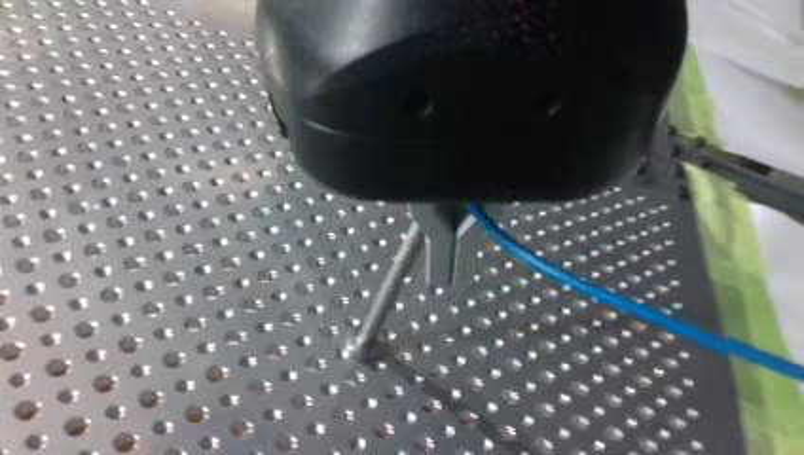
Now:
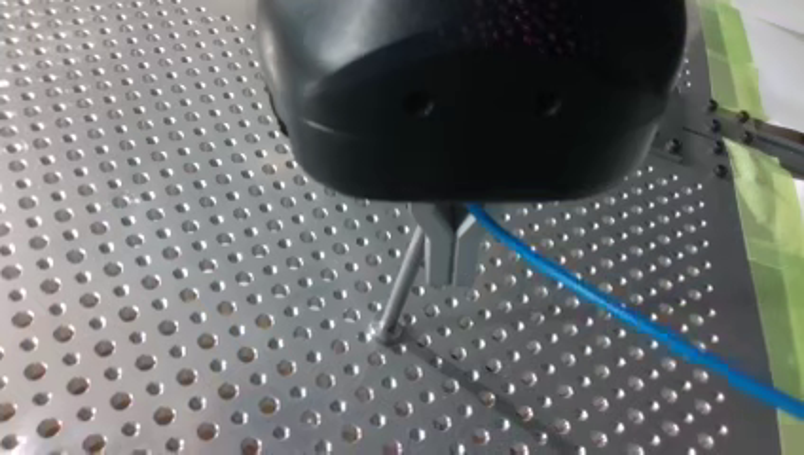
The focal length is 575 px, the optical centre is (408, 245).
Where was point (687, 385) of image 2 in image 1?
[662, 402]
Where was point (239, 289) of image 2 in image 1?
[207, 303]
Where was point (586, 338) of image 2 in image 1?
[564, 355]
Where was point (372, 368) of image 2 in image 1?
[350, 388]
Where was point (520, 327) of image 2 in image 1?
[498, 343]
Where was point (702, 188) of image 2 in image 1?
[666, 209]
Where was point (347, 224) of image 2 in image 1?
[322, 237]
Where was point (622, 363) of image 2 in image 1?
[599, 380]
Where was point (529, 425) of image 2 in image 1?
[513, 445]
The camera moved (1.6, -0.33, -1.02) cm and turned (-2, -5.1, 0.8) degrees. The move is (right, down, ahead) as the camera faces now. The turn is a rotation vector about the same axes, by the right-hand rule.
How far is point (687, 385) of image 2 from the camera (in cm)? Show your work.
Match in image 1: (662, 402)
Lens distortion: small
Without the rotation = (662, 402) rotated by (2, 5.1, -0.8) degrees = (725, 383)
Shift in x = 725 - 687 = 38 px
Pixels from centre = 725 - 408 = 317 px
Depth = (focal length * move right - pixels from centre * move ahead) / shift = (575 * 1.6 - 317 * (-1.02)) / 38 = (920 - (-323.34)) / 38 = 1243.34 / 38 = 32.7 cm
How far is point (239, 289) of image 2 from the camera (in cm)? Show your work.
Match in image 1: (207, 303)
Lens distortion: small
Without the rotation = (207, 303) rotated by (2, 5.1, -0.8) degrees = (264, 284)
Shift in x = 264 - 239 = 25 px
Pixels from centre = 264 - 408 = -144 px
Depth = (focal length * move right - pixels from centre * move ahead) / shift = (575 * 1.6 - (-144) * (-1.02)) / 25 = (920 - 146.88) / 25 = 773.12 / 25 = 30.9 cm
